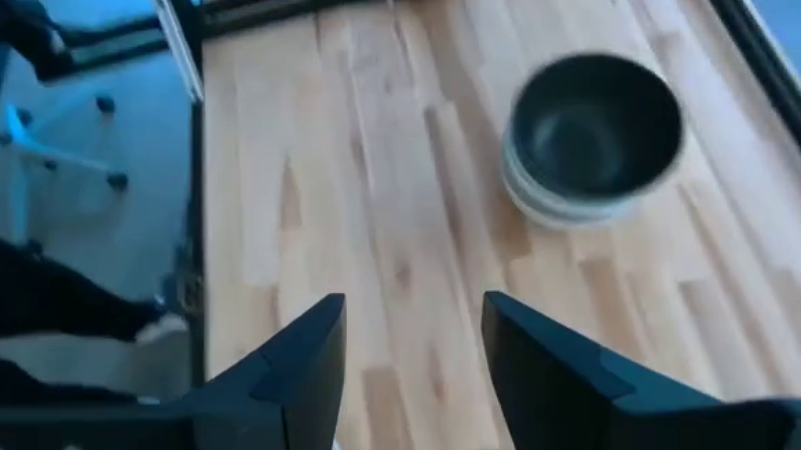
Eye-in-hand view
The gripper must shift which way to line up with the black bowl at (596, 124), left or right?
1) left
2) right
2
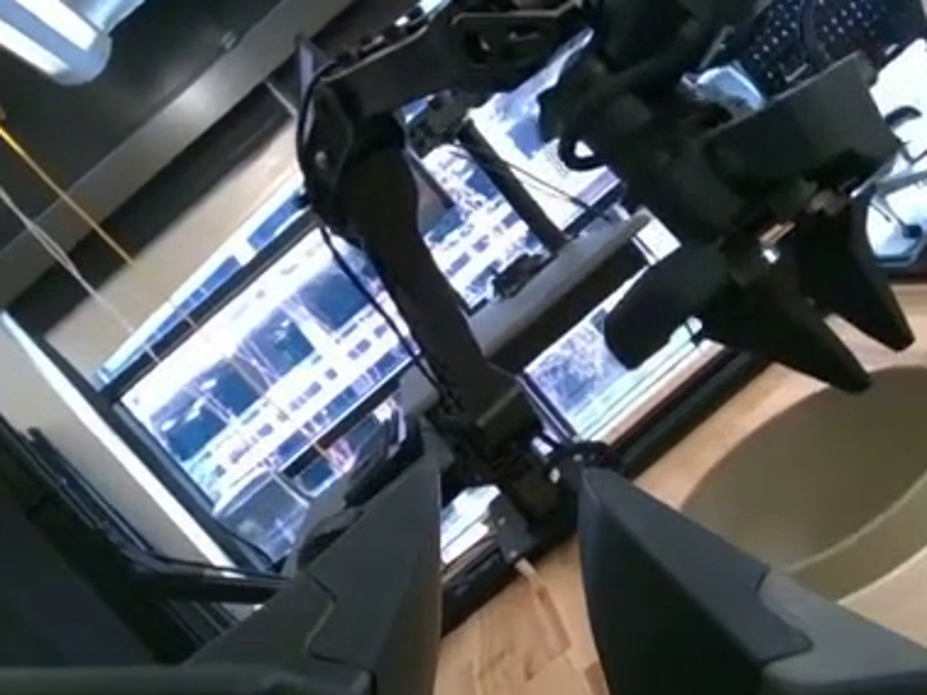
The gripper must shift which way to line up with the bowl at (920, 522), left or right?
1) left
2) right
2
